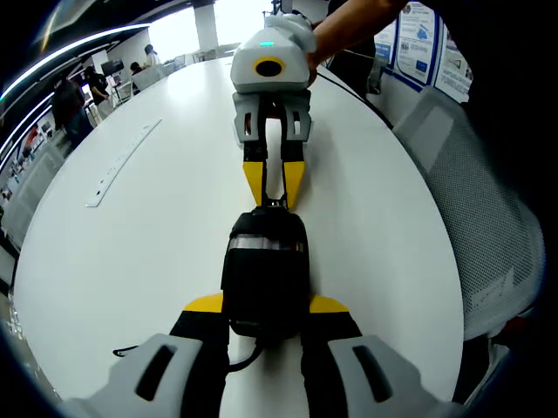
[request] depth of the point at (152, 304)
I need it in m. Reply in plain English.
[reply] The estimated depth of the point at (152, 304) from the camera is 0.140m.
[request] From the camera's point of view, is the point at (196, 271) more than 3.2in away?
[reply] Yes
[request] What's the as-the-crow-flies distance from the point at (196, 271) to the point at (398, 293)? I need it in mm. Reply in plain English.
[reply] As the crow flies, the point at (196, 271) to the point at (398, 293) is 206mm.
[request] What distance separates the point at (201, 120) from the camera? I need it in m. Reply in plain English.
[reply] The z-distance from the camera to the point at (201, 120) is 0.350m.
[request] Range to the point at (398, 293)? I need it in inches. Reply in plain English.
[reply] The point at (398, 293) is at a depth of 5.6in.
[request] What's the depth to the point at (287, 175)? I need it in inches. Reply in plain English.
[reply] From where the picture was taken, the point at (287, 175) is about 7.0in away.
